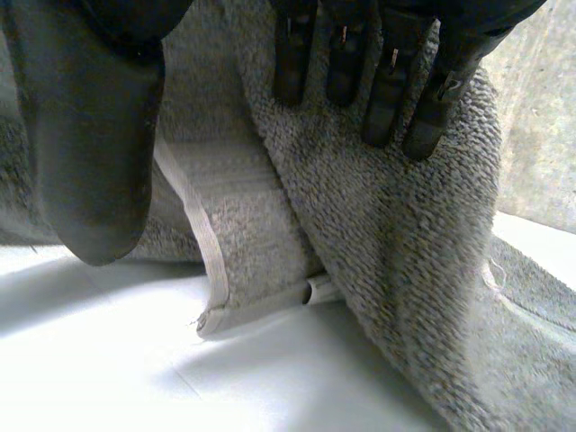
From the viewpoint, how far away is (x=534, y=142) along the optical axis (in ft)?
1.628

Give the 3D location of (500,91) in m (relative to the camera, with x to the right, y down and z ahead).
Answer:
(0.316, -0.178, 0.513)

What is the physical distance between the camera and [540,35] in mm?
475

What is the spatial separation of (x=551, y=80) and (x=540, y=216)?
0.186 m

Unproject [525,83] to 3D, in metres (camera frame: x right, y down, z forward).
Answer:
(0.338, -0.182, 0.493)

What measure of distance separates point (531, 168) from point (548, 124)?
0.204ft

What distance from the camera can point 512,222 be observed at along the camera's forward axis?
0.486 m

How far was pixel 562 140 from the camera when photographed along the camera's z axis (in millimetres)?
476

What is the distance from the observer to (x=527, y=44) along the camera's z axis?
485mm

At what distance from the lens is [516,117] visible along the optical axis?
506 millimetres

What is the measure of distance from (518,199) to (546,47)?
20.8cm

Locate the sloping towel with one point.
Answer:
[405, 252]

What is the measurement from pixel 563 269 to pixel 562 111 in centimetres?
24.2

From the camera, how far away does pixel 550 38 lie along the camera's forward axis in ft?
1.538

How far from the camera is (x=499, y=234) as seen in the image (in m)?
0.431
